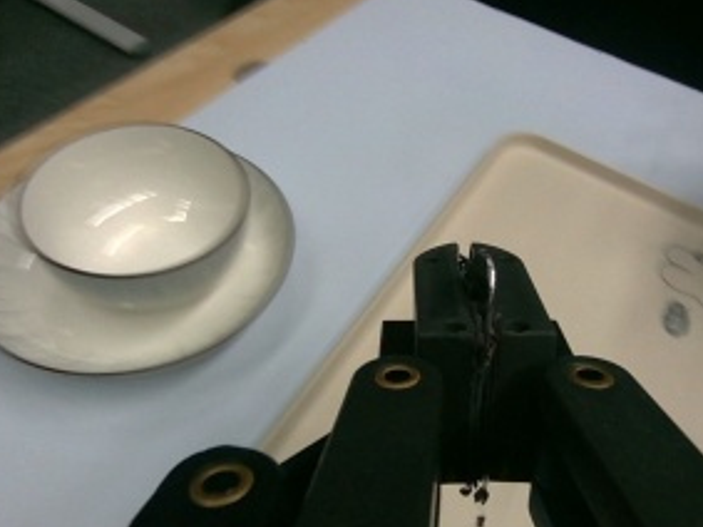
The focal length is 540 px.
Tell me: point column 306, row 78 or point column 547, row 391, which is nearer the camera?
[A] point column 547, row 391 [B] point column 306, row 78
A
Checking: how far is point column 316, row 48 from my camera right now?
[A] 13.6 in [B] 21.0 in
B
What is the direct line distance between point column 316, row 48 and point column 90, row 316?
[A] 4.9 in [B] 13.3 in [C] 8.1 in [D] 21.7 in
B
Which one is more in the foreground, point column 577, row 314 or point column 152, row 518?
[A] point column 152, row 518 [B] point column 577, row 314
A
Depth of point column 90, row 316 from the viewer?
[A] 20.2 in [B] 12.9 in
B
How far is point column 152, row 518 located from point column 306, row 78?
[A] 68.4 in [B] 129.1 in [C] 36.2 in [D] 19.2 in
D
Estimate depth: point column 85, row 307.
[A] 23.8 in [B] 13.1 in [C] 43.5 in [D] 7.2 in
B
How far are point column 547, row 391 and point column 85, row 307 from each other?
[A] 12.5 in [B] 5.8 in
A
